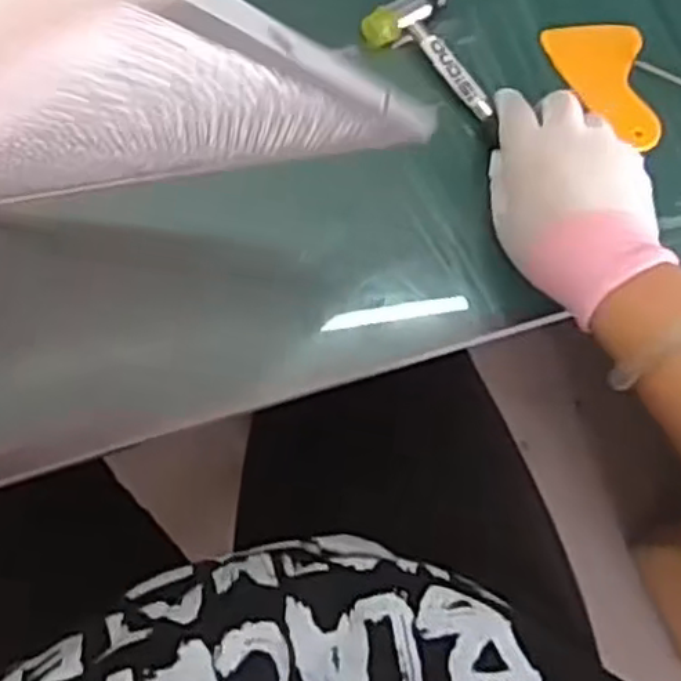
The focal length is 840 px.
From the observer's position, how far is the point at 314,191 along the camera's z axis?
2.468 feet

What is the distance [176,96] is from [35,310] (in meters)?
0.374

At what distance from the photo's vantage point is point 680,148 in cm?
74.8

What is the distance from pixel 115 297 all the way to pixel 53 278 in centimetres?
6.1

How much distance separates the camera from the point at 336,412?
2.498 ft

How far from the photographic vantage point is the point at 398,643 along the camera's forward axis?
32.9 cm

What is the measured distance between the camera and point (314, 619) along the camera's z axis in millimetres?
335

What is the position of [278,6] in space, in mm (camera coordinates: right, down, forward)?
(-86, -478, 1142)

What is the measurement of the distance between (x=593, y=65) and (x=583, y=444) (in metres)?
0.781

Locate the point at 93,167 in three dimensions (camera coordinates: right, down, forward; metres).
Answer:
(-0.126, -0.087, 0.410)

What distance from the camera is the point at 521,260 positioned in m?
0.546

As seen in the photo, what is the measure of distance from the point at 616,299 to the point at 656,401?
56mm

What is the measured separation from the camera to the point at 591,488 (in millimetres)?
1304

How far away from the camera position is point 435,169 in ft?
2.346

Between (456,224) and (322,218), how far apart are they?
0.392ft

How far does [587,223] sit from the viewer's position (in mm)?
508

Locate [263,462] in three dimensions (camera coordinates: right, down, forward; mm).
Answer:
(-70, 97, 763)
